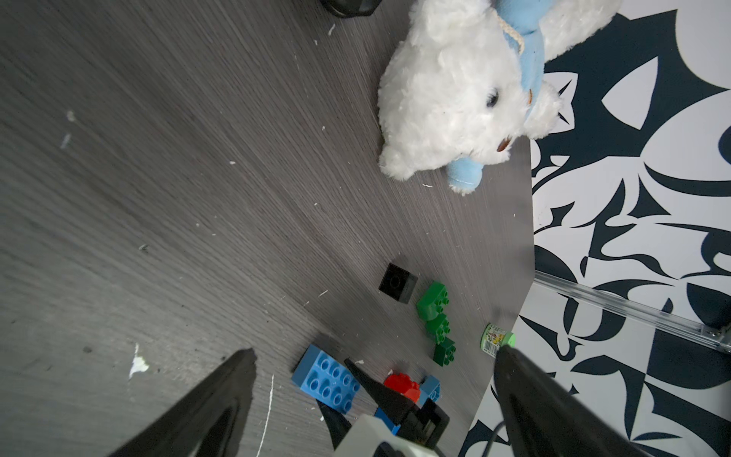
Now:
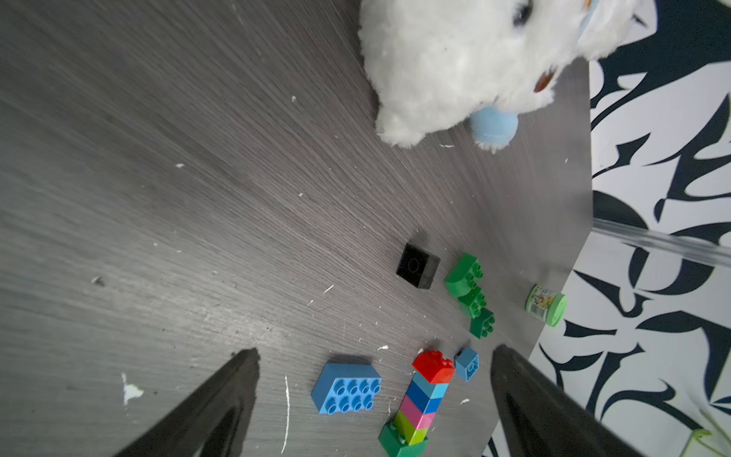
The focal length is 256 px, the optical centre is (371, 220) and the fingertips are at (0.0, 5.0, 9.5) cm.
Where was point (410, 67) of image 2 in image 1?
[418, 120]
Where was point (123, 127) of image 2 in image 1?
[200, 125]
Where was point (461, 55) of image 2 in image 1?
[453, 118]
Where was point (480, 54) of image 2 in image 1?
[465, 120]
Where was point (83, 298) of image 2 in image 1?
[127, 262]
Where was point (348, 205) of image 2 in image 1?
[349, 220]
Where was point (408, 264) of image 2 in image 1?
[390, 281]
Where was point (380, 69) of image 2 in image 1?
[394, 118]
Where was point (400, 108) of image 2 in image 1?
[403, 148]
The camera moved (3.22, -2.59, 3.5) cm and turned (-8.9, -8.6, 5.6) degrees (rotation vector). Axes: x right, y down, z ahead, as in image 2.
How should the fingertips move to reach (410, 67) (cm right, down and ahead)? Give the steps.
Match in image 1: (418, 120)
Lens distortion: small
Without the rotation = (418, 120) rotated by (8.9, 8.6, -5.6) degrees = (451, 59)
Disparity in x = 451 - 410 = 41 px
Pixels from centre = 451 - 371 = 80 px
Depth = (focal length * move right - pixels from centre * move ahead) / disparity = (256 * 3.22 - 80 * 3.5) / 41 = (824.32 - 280) / 41 = 544.32 / 41 = 13.3 cm
Right of the camera ~ 2.0 cm
Down from the camera ~ -7.4 cm
From the fingertips = (right, down, depth) - fingertips = (2.0, -7.4, 13.3) - (0.0, 5.0, 9.5) = (2.0, -12.4, 3.8) cm
Between the fingers? no
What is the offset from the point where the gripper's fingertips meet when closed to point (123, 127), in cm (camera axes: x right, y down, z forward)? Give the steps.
Match in image 1: (200, 125)
Lens distortion: small
Without the rotation = (200, 125) rotated by (8.9, 8.6, -5.6) degrees = (232, 103)
Disparity in x = 232 - 123 = 109 px
Pixels from centre = 232 - 371 = -139 px
Depth = (focal length * move right - pixels from centre * move ahead) / disparity = (256 * 3.22 - (-139) * 3.5) / 109 = (824.32 - (-486.5)) / 109 = 1310.82 / 109 = 12.0 cm
Right of the camera ~ -11.7 cm
Down from the camera ~ -4.1 cm
From the fingertips = (right, down, depth) - fingertips = (-11.7, -4.1, 12.0) - (0.0, 5.0, 9.5) = (-11.7, -9.1, 2.5) cm
Between the fingers? no
